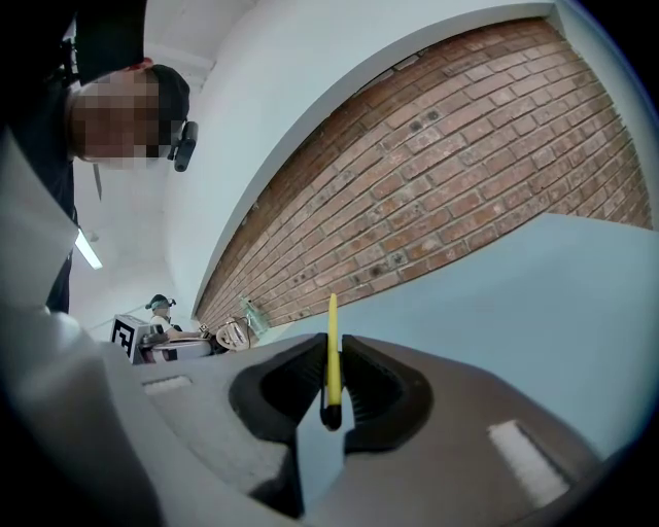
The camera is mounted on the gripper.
Is pixel <251, 184> in front of pixel <420, 243>, as seen from the camera? no
Compute the norm of the vector from pixel <251, 184> to pixel <250, 282>. Measure in inches. Roughly is fine. Digits only. 26
Tell me the distance from the viewpoint to pixel <247, 211>. Measure in inches. Roughly is fine. Digits only. 30
